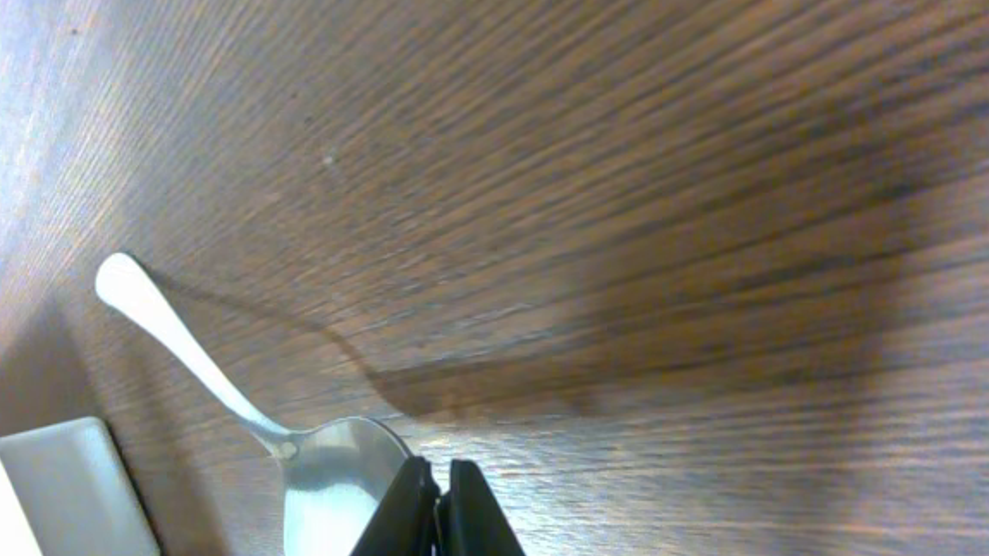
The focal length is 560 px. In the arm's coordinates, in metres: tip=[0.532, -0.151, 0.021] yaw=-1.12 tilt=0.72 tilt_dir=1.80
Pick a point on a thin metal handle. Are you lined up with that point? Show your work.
Thin metal handle: pixel (126, 290)
Where the gripper would land if lowered straight down: (506, 434)
Error right in the picture ≈ -0.174 m
Error up in the picture ≈ -0.006 m (as if seen from straight overhead; perspective puts the point's pixel above the landing spot)
Picture right, in the arm's axes = (cos(yaw), sin(yaw)) = (cos(-1.12), sin(-1.12)) = (0.436, -0.900)
Picture up, in the arm's axes = (-sin(yaw), cos(yaw)) = (0.900, 0.436)
Move = error right × picture right + error up × picture up = -0.174 × (0.436, -0.900) + (-0.006) × (0.900, 0.436) = (-0.081, 0.154) m
Target = tip + move = (0.532, -0.151) + (-0.081, 0.154) = (0.451, 0.003) m
Length of the move = √((-0.081)² + 0.154²) = 0.174 m
Lined up (within 0.02 m)? 0.174 ≥ 0.02, so no
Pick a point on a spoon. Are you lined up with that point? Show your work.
Spoon: pixel (341, 460)
Where the gripper would land if lowered straight down: (506, 434)
Error right in the picture ≈ -0.051 m
Error up in the picture ≈ -0.029 m
Picture right, in the arm's axes = (cos(yaw), sin(yaw)) = (cos(-1.12), sin(-1.12)) = (0.436, -0.900)
Picture up, in the arm's axes = (-sin(yaw), cos(yaw)) = (0.900, 0.436)
Move = error right × picture right + error up × picture up = -0.051 × (0.436, -0.900) + (-0.029) × (0.900, 0.436) = (-0.048, 0.033) m
Target = tip + move = (0.532, -0.151) + (-0.048, 0.033) = (0.484, -0.118) m
Length of the move = √((-0.048)² + 0.033²) = 0.058 m
Lined up (within 0.02 m)? 0.058 ≥ 0.02, so no
